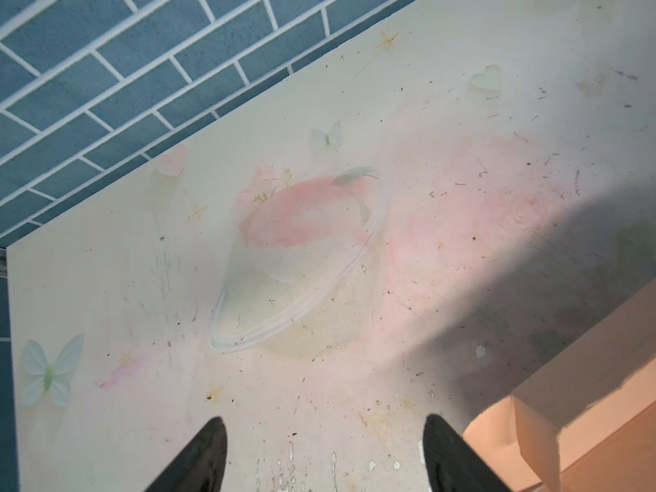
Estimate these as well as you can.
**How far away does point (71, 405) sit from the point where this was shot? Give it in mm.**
339 millimetres

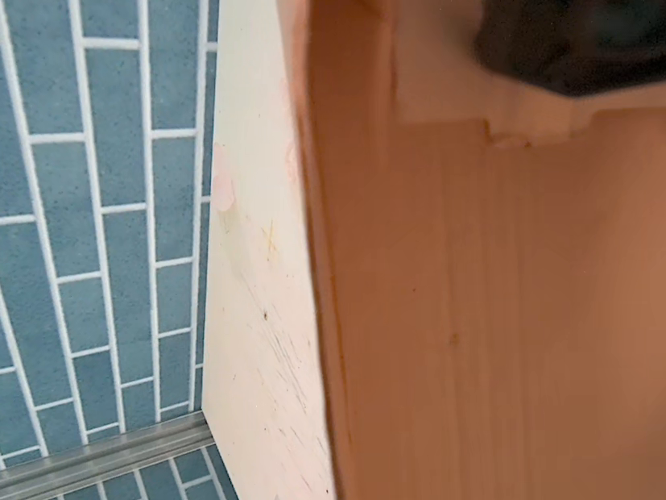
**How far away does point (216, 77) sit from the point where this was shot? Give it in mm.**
452 millimetres

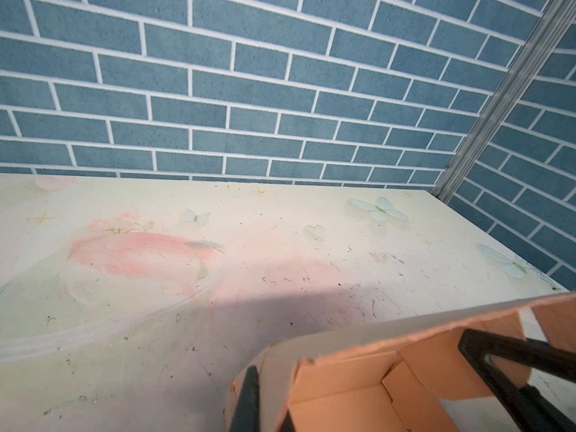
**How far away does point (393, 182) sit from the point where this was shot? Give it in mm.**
654 millimetres

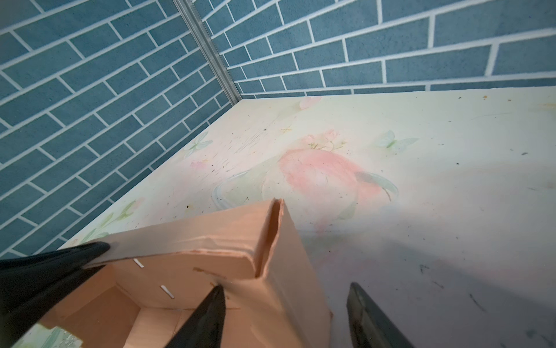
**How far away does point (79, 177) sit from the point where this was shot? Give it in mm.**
483 millimetres

